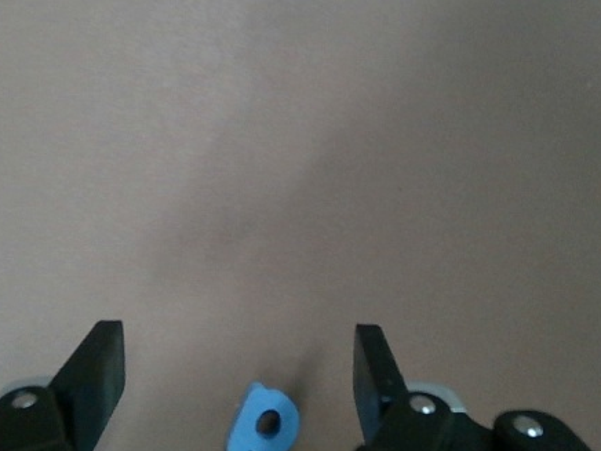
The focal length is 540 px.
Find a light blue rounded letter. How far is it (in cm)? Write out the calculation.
Location: (262, 446)
Edges: (234, 422), (290, 448)
Apparent size = √((290 - 234)² + (448 - 422)²) = 62 px
True size ≈ 2.4 cm
Depth = focal length · true size / apparent size = 540 · 2.4 / 62 = 20.9 cm
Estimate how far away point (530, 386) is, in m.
0.23
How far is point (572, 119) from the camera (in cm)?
24.9
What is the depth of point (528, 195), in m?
0.24
